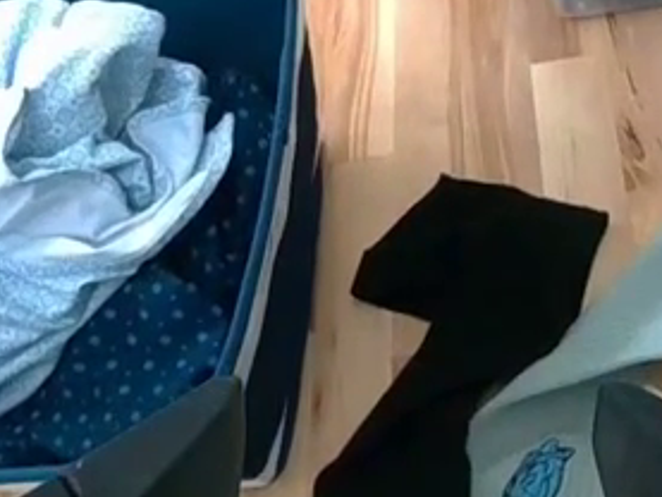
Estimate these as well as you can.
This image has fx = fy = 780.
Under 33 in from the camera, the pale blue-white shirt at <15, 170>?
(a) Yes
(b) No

(a) Yes

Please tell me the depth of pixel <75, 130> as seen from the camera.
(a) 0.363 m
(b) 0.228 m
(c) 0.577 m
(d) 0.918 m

(a) 0.363 m

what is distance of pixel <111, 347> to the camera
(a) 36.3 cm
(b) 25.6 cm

(a) 36.3 cm

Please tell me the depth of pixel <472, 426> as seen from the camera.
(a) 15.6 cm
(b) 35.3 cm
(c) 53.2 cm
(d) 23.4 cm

(b) 35.3 cm

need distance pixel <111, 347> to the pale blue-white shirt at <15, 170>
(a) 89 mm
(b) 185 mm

(a) 89 mm

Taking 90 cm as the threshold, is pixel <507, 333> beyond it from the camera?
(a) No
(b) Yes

(a) No

